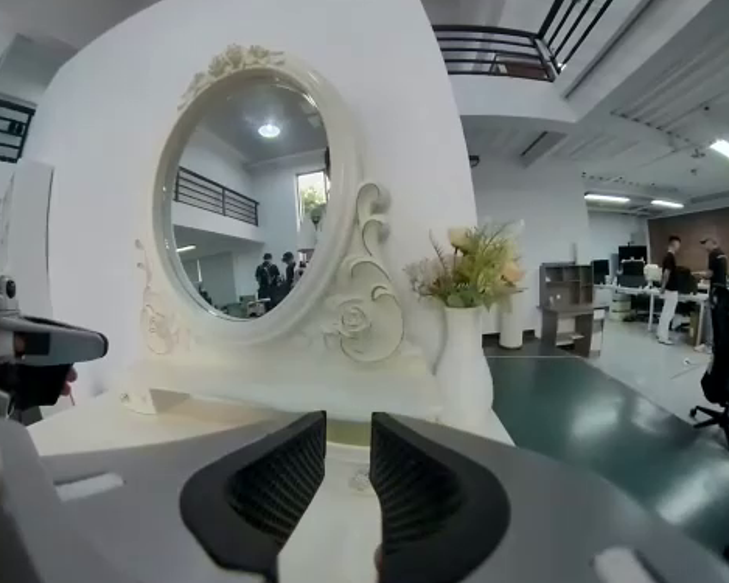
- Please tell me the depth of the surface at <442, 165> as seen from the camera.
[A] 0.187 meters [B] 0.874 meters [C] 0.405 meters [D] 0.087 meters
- C
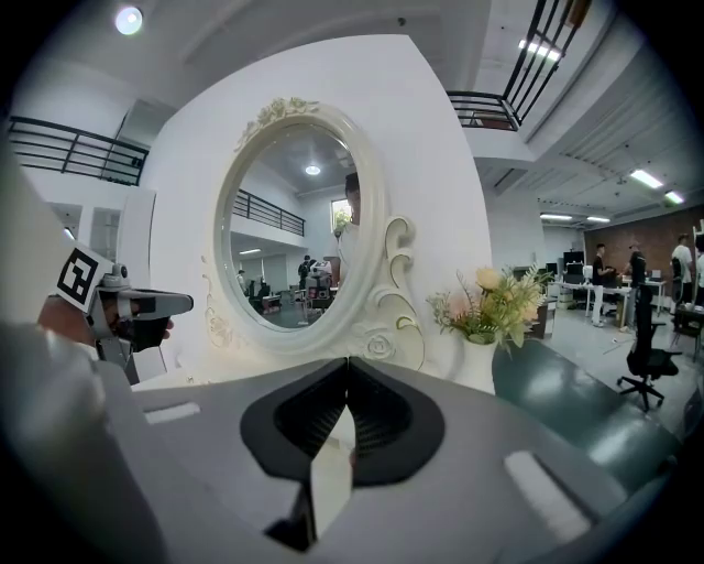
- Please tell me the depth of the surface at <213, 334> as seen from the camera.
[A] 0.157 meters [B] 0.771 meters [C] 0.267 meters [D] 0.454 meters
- D
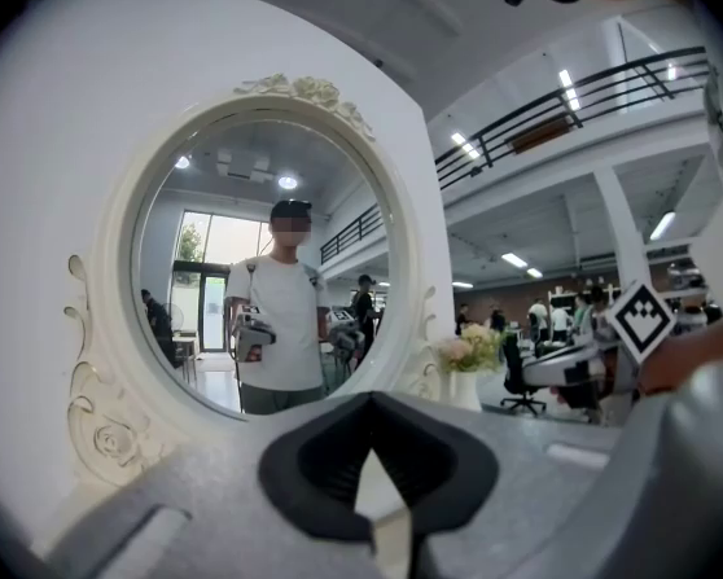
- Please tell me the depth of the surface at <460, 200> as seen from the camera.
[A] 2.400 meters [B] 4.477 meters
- A
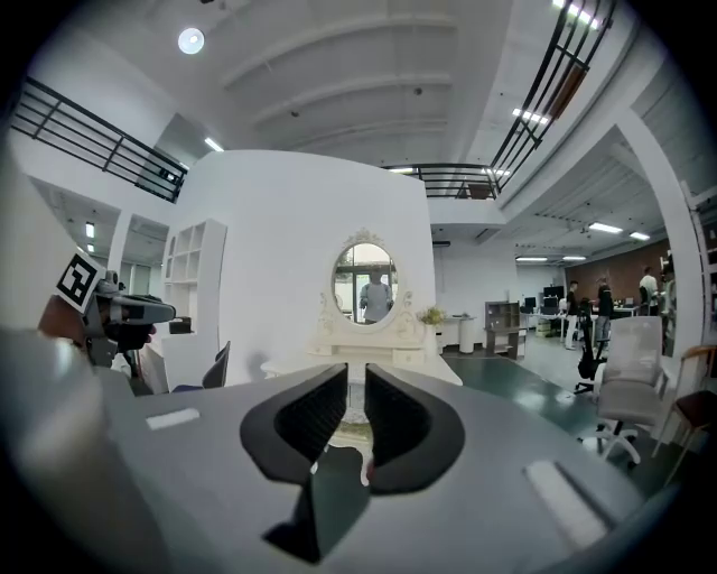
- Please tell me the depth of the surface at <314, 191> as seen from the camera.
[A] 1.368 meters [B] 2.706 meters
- A
